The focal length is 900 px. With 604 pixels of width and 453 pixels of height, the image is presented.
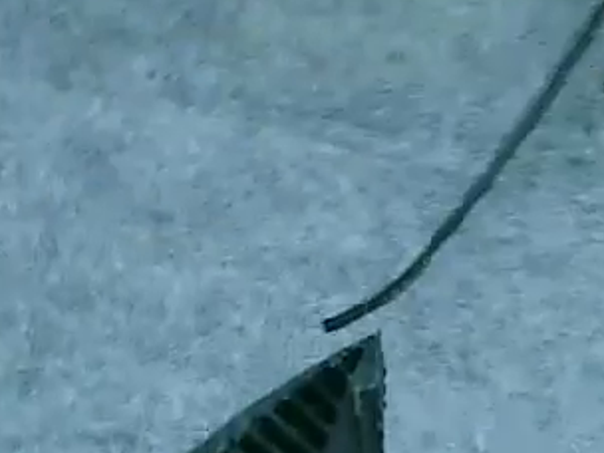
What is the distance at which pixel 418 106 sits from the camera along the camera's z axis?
0.844 feet

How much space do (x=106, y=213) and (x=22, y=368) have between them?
0.174ft

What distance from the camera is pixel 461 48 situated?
0.836 ft

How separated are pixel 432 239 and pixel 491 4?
6.9 centimetres

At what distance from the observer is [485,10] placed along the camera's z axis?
254 millimetres

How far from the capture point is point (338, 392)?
0.118m

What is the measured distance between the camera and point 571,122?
247mm

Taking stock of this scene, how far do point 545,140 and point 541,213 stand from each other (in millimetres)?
21

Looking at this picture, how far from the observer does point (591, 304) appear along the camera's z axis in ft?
0.803

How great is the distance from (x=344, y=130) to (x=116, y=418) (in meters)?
0.109

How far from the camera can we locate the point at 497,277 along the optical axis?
25.1 centimetres

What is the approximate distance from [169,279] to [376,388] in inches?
6.37

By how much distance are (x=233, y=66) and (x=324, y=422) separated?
0.175 m

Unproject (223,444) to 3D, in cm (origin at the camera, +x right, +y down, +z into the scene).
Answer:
(-0.9, 2.5, 10.6)

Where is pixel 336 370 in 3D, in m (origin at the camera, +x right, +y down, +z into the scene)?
(0.005, 0.019, 0.120)

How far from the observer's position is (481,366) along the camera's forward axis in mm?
252

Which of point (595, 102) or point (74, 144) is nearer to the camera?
point (595, 102)

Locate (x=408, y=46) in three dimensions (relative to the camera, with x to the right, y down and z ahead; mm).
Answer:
(31, -52, 258)

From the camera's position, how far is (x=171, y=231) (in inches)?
10.76

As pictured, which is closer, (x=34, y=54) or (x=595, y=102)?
(x=595, y=102)
